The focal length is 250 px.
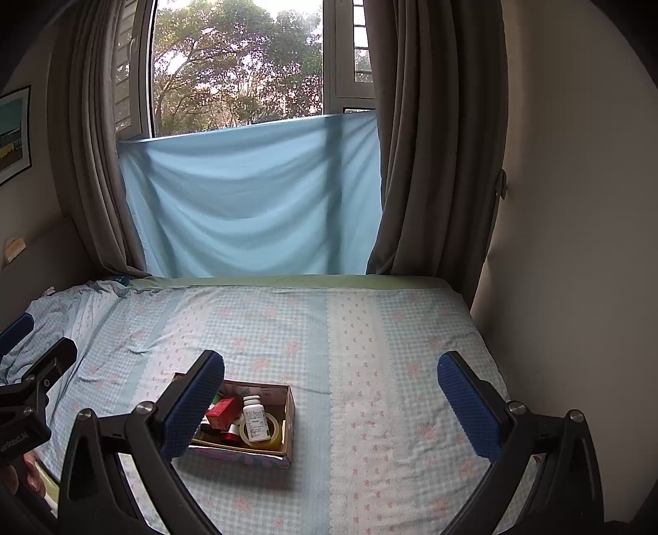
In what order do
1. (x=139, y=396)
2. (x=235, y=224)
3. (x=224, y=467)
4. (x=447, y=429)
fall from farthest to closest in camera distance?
(x=235, y=224), (x=139, y=396), (x=447, y=429), (x=224, y=467)

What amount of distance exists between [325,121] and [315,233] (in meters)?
0.509

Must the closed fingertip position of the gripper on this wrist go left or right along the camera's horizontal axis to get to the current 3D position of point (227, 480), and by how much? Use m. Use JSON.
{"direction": "left", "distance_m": 0.233}

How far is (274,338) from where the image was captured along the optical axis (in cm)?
75.9

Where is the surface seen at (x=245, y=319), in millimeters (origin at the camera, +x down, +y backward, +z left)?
(127, -823, 288)

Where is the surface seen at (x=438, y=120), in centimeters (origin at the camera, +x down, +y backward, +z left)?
(-53.3, -65.3, -35.6)

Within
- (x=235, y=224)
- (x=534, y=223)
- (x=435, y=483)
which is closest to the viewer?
(x=435, y=483)

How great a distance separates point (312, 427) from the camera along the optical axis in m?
0.538

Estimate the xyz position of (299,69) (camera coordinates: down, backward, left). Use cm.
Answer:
(-86.3, -75.1, 12.6)

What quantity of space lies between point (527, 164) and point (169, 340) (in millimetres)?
1368

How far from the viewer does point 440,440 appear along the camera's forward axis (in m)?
0.477

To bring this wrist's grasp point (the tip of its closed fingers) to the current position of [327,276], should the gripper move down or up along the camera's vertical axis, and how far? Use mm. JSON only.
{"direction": "up", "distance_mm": 58}

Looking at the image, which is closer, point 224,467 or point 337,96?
point 224,467

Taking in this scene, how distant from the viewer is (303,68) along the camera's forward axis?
0.747 m

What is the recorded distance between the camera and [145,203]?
1.013 m

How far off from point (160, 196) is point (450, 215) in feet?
4.360

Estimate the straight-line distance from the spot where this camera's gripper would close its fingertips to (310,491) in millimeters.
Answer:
498

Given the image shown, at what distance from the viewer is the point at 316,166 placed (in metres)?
0.964

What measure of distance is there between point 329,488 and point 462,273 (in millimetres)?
942

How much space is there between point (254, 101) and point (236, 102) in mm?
80

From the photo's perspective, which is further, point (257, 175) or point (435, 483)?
point (257, 175)

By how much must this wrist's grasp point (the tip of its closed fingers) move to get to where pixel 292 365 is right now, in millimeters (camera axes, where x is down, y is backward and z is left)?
(198, -554, 108)

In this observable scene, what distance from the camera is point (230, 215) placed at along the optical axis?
108.1cm

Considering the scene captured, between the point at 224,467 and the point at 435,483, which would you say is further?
the point at 224,467

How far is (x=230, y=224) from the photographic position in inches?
43.53

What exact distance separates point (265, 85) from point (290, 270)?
89.0 cm

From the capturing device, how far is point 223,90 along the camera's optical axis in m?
0.777
